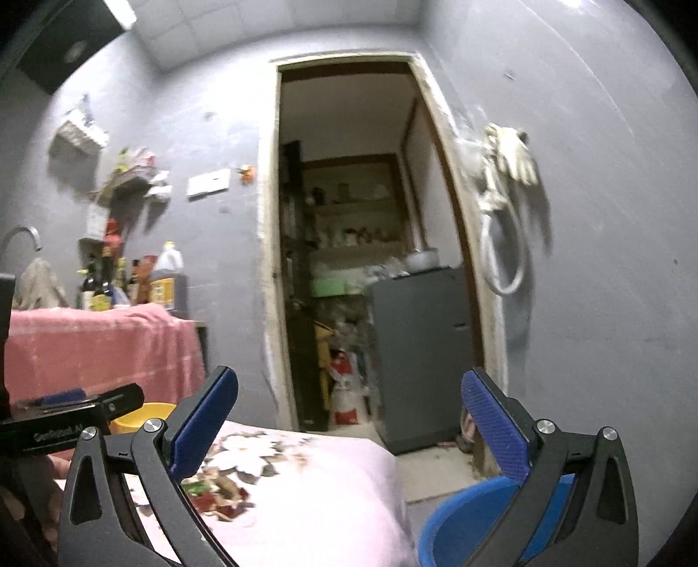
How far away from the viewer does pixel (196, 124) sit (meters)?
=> Pixel (196, 124) appears at a camera distance of 0.873 m.
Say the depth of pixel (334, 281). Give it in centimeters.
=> Measured from the camera, pixel (334, 281) is 194.6 cm away.
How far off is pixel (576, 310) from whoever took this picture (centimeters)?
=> Pixel (576, 310) sits 50.5 cm from the camera.
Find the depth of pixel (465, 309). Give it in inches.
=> From the viewpoint of this photo, pixel (465, 309) is 45.7 in away.
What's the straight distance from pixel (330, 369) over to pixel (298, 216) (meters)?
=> The Euclidean distance from pixel (330, 369) to pixel (298, 216) measures 1.001 m.
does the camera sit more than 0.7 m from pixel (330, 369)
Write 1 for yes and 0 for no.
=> 1
